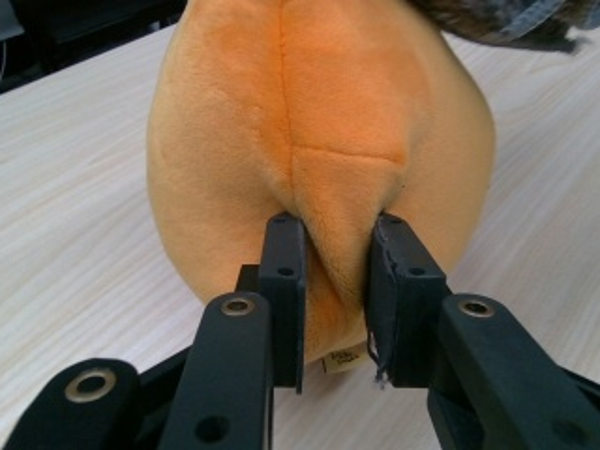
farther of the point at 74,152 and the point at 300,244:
The point at 74,152.
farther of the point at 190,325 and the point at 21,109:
The point at 21,109.
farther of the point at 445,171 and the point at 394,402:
The point at 394,402.
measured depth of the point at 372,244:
9 cm.
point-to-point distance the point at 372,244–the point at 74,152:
27 cm.
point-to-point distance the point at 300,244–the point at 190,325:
11 cm.
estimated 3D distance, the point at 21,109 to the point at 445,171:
37 cm.
